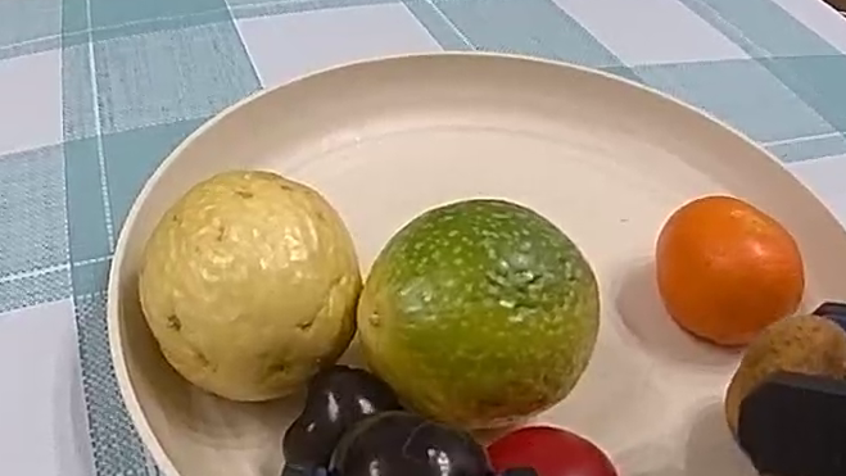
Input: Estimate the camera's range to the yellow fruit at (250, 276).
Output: approximately 145 millimeters
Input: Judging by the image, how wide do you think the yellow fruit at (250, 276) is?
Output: approximately 45 millimeters
